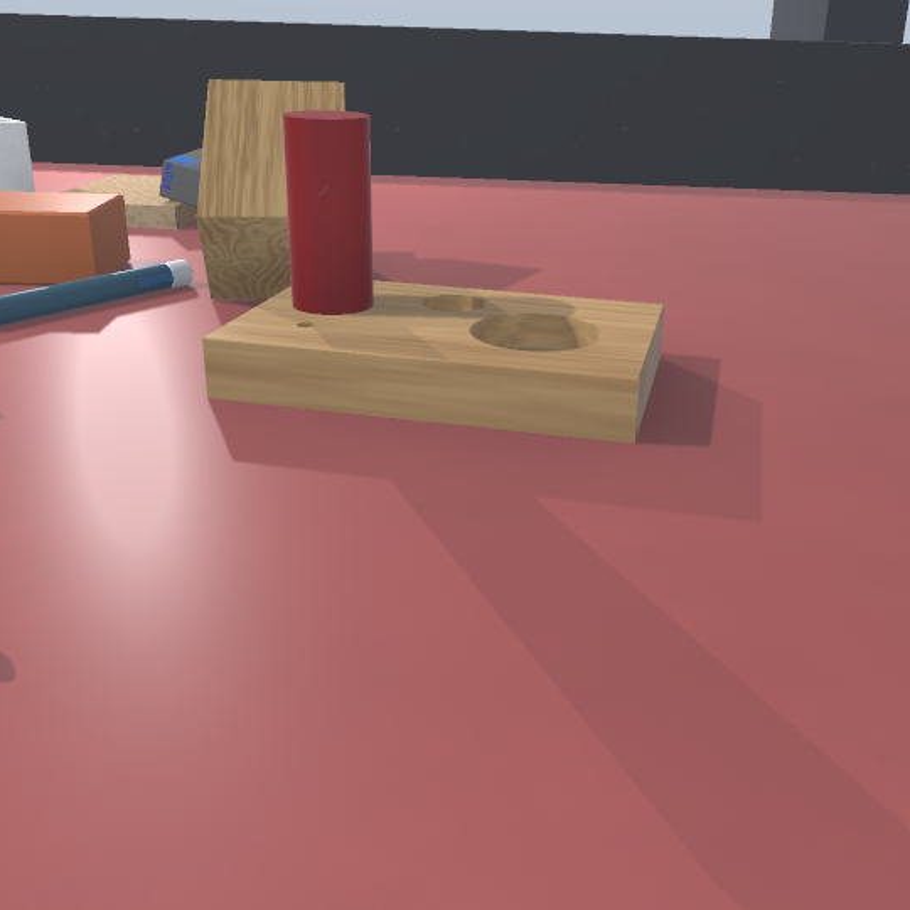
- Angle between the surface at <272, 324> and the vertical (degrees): 90
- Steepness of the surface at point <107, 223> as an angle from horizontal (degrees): 90
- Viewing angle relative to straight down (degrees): 67
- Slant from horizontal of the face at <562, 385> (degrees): 90
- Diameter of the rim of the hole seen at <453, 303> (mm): 25
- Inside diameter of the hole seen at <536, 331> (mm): 47
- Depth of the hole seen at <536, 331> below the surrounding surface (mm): 13
